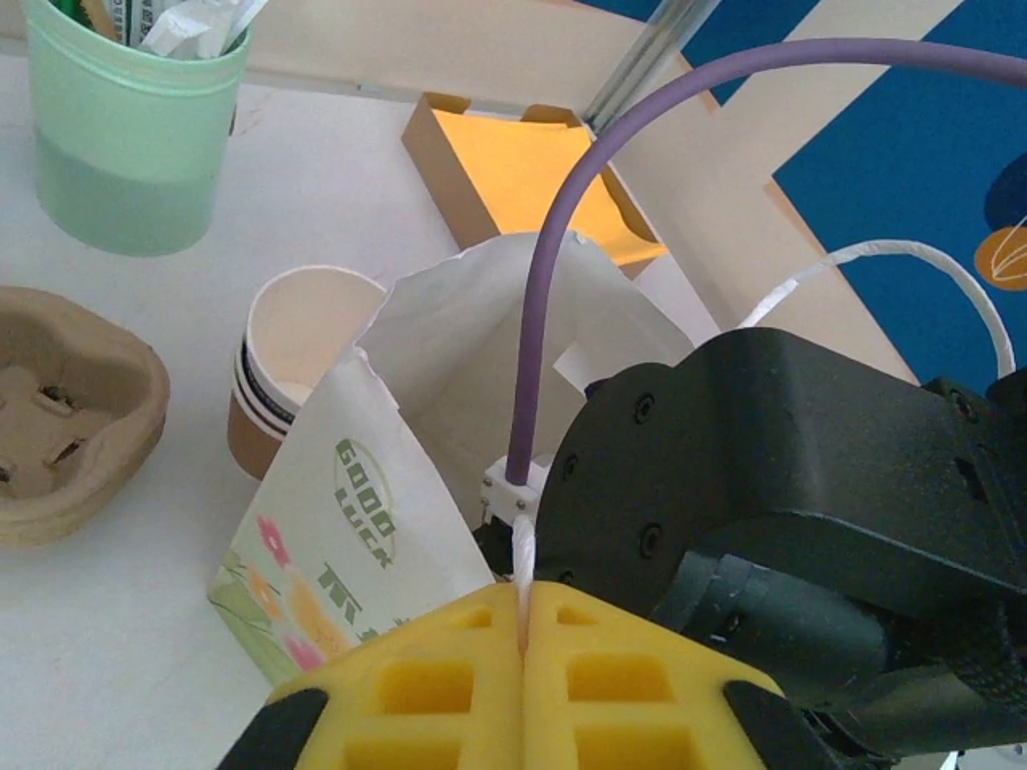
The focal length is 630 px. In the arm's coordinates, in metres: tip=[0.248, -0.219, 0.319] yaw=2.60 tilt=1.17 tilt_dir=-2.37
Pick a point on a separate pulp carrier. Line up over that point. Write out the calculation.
Separate pulp carrier: pixel (64, 409)
Where the gripper would land: below the image
Gap right in the image: about -0.117 m
Gap up in the image: about 0.151 m
Image right, in the arm's axes = (cos(yaw), sin(yaw)) = (cos(2.60), sin(2.60)) = (-0.857, 0.516)
Image up, in the arm's axes = (-sin(yaw), cos(yaw)) = (-0.516, -0.857)
Move = gap right * image right + gap up * image up = -0.117 * (-0.857, 0.516) + 0.151 * (-0.516, -0.857) = (0.022, -0.190) m
New position = tip + move = (0.248, -0.219) + (0.022, -0.190) = (0.270, -0.409) m
Length of the move = sqrt(0.022^2 + (-0.190)^2) = 0.191 m
Lined up to begin with (within 0.02 m)? 0.191 >= 0.02, so no
